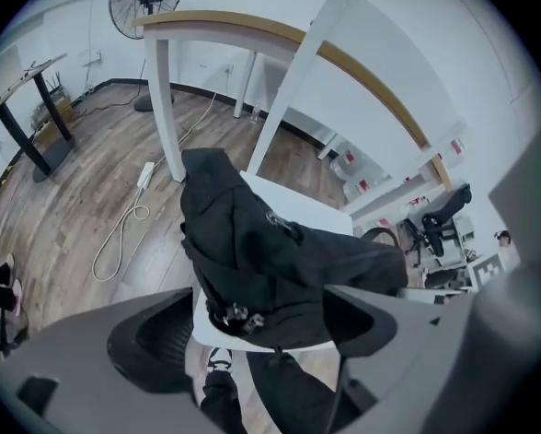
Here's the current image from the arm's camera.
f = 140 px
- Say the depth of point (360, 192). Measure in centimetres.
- Around 109.1 cm.
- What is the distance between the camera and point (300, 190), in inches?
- Around 41.3 in.
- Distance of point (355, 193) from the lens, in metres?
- Around 1.141 m.
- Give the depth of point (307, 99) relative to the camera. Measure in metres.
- Around 0.192 m.
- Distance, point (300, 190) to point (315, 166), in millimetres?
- Around 396 mm.
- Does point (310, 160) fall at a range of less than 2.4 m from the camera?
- Yes.
